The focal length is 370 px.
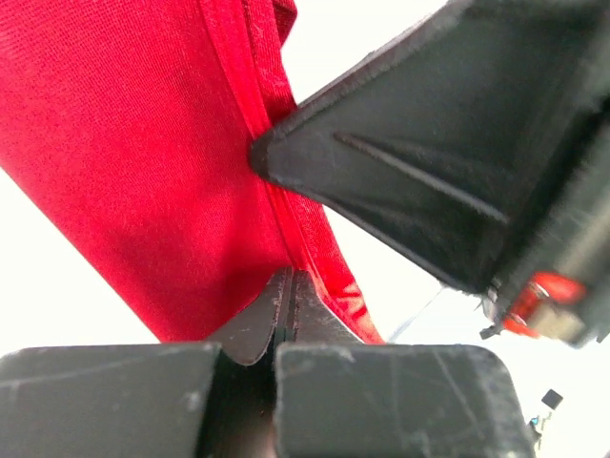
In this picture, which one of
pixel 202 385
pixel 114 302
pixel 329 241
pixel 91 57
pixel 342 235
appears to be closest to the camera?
pixel 202 385

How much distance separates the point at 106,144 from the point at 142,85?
1.8cm

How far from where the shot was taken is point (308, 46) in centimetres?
12.4

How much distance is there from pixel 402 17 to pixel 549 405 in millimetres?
716

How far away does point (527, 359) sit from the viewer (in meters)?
0.466

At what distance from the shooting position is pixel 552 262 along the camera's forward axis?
6.8 centimetres

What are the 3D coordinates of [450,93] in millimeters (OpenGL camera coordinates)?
(30, 30, -78)

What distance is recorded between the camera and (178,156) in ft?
0.358

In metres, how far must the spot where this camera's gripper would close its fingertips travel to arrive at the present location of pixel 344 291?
0.026

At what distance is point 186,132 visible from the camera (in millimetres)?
108

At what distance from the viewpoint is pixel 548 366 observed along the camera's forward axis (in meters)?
0.558

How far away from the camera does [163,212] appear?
4.42 inches

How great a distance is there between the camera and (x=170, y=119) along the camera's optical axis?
10.4 centimetres

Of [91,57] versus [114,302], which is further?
[114,302]

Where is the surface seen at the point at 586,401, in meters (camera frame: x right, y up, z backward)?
(0.548, -0.327, -0.725)

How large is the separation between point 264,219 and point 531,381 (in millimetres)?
564

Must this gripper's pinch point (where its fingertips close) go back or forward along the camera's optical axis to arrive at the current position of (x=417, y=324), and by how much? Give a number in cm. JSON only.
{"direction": "forward", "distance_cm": 11.0}

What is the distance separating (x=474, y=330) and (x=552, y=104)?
0.977ft

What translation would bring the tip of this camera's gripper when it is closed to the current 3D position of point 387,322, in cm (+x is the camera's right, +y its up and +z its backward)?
(5.6, -3.9, -8.3)

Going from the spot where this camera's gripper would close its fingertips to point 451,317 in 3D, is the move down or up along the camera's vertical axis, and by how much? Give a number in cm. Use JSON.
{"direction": "down", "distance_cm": 4.8}

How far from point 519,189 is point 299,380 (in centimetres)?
6.6

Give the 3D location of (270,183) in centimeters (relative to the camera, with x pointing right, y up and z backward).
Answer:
(-1.3, 1.7, -12.9)

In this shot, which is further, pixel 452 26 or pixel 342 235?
pixel 342 235

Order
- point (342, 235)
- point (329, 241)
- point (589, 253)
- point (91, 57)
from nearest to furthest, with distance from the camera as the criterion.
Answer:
point (589, 253), point (91, 57), point (329, 241), point (342, 235)

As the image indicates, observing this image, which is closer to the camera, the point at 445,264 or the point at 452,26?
the point at 452,26

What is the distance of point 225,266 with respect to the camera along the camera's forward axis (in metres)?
0.132
